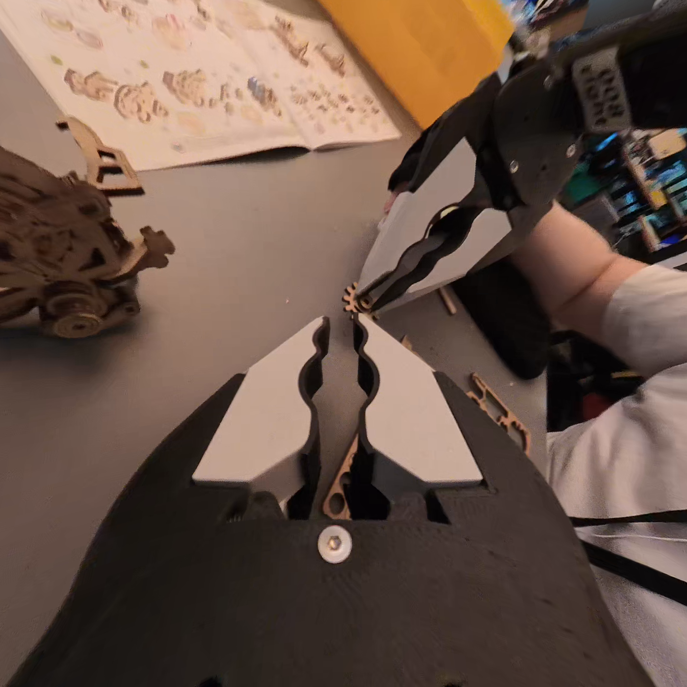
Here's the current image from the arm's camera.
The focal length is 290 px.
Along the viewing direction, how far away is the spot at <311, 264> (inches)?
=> 8.0
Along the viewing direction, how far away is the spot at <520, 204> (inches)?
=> 7.1
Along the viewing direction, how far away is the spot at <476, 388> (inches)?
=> 10.6
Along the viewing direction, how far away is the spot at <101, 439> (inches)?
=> 4.5
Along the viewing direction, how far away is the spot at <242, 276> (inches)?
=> 6.7
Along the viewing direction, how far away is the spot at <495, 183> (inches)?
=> 7.0
